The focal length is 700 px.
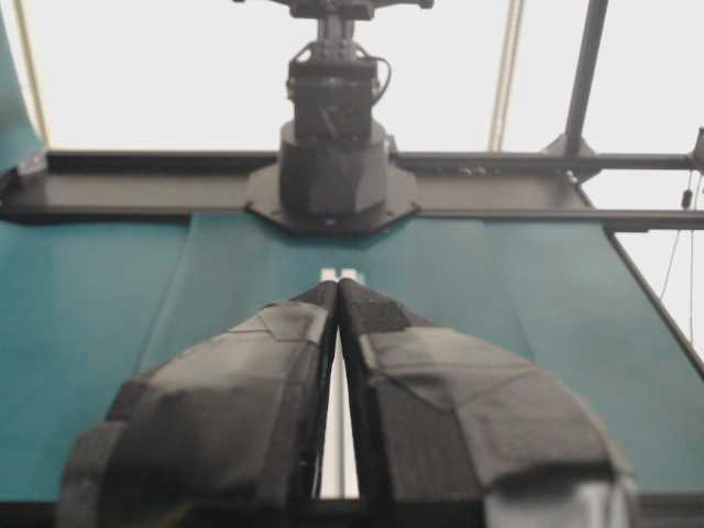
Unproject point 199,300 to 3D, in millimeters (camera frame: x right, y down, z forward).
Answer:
(-119, 35, 598)

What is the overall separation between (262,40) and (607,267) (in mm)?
824

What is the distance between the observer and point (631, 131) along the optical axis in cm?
139.5

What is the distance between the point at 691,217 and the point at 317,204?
0.41 meters

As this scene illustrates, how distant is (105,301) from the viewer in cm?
60.2

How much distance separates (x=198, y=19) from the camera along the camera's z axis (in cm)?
123.6

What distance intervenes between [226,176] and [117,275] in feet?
0.81

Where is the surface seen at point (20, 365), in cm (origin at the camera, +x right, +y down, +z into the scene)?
(-24.1, 8.0, 52.6)

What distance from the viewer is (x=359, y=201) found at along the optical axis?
714 millimetres

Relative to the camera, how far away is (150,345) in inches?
21.29

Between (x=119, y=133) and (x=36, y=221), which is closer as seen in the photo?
(x=36, y=221)

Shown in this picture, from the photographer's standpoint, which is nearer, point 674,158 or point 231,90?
point 674,158

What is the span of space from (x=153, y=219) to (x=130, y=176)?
138 millimetres

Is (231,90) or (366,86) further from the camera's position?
(231,90)

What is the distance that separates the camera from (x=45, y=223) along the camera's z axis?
732mm

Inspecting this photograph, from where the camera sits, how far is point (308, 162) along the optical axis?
2.247 feet

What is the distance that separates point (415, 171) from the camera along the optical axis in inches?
34.31
